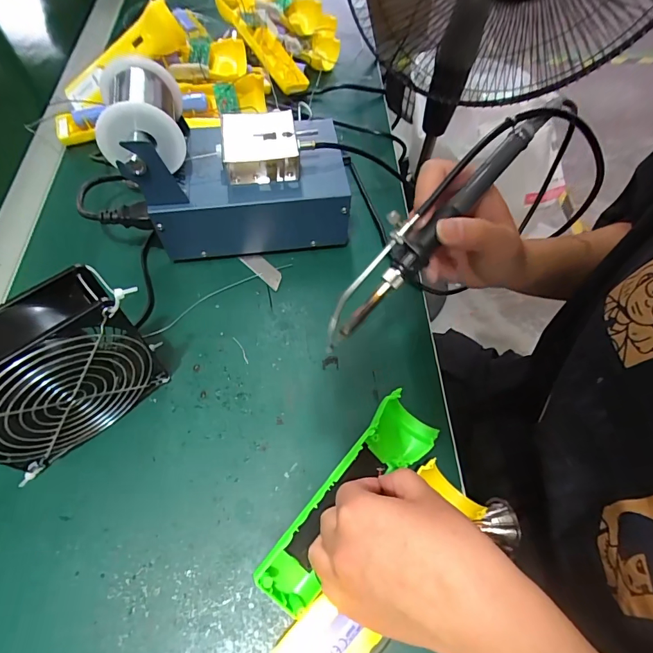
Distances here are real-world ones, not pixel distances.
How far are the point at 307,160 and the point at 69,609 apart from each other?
39.6cm

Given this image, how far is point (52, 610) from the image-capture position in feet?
0.849

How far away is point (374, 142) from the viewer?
0.507 m

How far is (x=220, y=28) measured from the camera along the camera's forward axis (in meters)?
0.588

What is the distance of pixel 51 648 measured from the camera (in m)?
0.250

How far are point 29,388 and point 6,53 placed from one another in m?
1.147

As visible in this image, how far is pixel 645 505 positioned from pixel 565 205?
1.317 m

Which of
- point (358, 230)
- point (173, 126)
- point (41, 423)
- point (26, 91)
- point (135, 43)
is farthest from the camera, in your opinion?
point (26, 91)

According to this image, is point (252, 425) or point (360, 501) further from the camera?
point (252, 425)

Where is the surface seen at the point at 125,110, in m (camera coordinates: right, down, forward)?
(-0.149, -0.159, 0.301)

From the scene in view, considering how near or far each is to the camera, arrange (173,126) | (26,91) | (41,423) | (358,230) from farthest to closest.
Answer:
1. (26,91)
2. (358,230)
3. (173,126)
4. (41,423)

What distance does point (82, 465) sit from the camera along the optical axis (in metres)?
0.303

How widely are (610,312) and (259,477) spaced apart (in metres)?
0.267

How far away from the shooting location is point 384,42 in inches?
22.10

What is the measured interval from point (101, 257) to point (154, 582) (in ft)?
1.047

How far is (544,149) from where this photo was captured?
105.3 centimetres

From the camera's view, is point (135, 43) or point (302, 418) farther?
point (135, 43)

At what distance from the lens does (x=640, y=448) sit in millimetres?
229

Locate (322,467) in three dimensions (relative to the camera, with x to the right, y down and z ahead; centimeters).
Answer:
(-0.4, 11.2, 31.4)

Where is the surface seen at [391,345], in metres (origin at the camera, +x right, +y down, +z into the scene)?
(0.059, 0.018, 0.367)

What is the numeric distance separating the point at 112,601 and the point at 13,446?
0.122 metres

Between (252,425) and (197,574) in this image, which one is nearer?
(197,574)

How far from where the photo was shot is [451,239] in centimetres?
25.0
